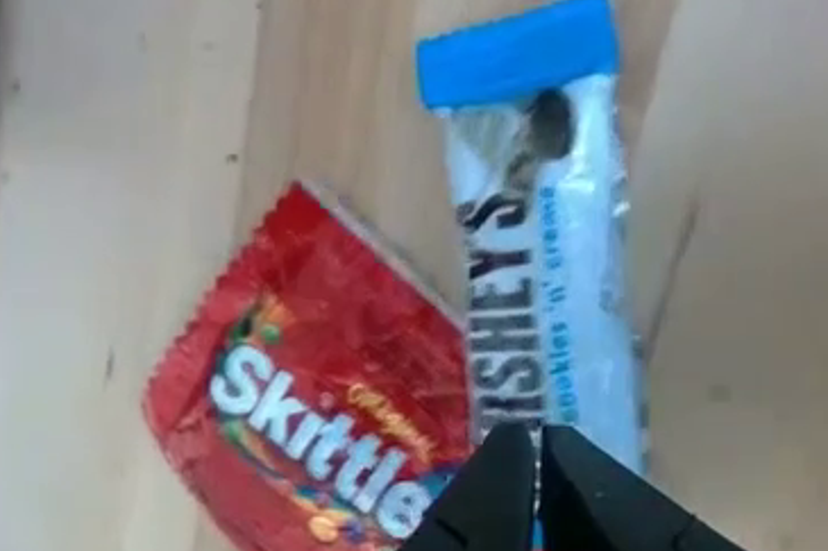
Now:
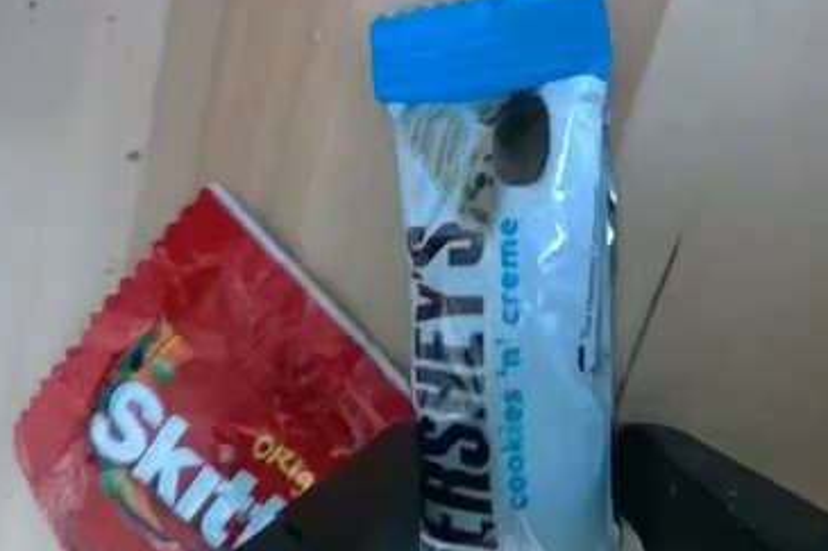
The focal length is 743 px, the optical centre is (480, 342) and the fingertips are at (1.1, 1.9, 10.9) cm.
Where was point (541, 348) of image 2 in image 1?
[578, 287]
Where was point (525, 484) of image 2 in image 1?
[574, 399]
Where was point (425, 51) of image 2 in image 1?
[463, 64]
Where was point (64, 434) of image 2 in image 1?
[187, 394]
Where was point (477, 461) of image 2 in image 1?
[530, 386]
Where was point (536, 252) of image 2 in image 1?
[570, 211]
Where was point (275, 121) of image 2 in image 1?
[352, 122]
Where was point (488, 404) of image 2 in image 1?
[539, 336]
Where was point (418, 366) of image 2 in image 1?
[472, 317]
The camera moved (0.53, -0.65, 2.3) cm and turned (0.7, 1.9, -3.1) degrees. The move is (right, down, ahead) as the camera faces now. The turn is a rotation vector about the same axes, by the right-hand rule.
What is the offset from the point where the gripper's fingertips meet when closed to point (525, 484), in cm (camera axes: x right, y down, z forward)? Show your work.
Match in image 1: (574, 399)
Lens distortion: small
Corrected for the turn = (574, 399) rotated by (-0.7, -1.9, 3.1) degrees = (546, 412)
Shift in y = 412 - 484 = -72 px
Pixels from centre = 412 - 342 = 70 px
Depth = (focal length · move down - pixels from centre · move ahead) / shift = (743 · (-0.65) - 70 · 2.3) / (-72) = (-482.95 - 161) / (-72) = -643.95 / (-72) = 8.9 cm
Right of the camera = (x - centre x) · depth / focal length = (525 - 480) · 8.9 / 743 = 0.5 cm
Down from the camera = (y - centre y) · depth / focal length = (484 - 342) · 8.9 / 743 = 1.7 cm
From the fingertips = (right, down, depth) - fingertips = (0.5, 1.7, 8.9) - (1.1, 1.9, 10.9) = (-0.6, -0.2, -2.0) cm
Would the fingertips close on that exact spot? yes
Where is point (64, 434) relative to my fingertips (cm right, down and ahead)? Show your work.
Match in image 1: (187, 394)
Lens distortion: small
Corrected for the turn = (187, 394) rotated by (-0.7, -1.9, 3.1) degrees = (155, 387)
Shift in x = 155 - 64 = 91 px
Pixels from centre = 155 - 480 = -325 px
Depth = (focal length · move right - pixels from centre · move ahead) / shift = (743 · 0.53 - (-325) · 2.3) / 91 = (393.79 - (-747.5)) / 91 = 1141.29 / 91 = 12.5 cm
Right of the camera = (x - centre x) · depth / focal length = (64 - 480) · 12.5 / 743 = -7.0 cm
Down from the camera = (y - centre y) · depth / focal length = (434 - 342) · 12.5 / 743 = 1.5 cm
From the fingertips = (right, down, depth) - fingertips = (-7.0, 1.5, 12.5) - (1.1, 1.9, 10.9) = (-8.1, -0.4, 1.6) cm
Would the fingertips close on that exact spot? no
